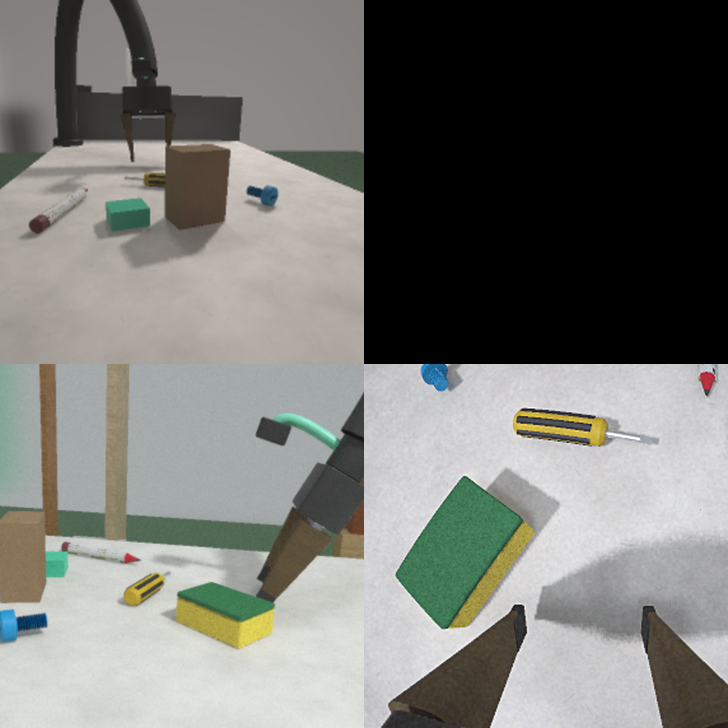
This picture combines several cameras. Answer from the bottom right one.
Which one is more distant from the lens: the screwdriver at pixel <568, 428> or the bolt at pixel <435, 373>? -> bolt
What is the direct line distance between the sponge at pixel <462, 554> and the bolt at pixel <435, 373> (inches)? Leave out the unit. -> 8.3
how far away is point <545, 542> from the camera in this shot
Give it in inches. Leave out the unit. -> 8.1
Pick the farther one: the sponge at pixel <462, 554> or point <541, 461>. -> point <541, 461>
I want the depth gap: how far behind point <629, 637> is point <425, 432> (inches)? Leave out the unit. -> 3.2
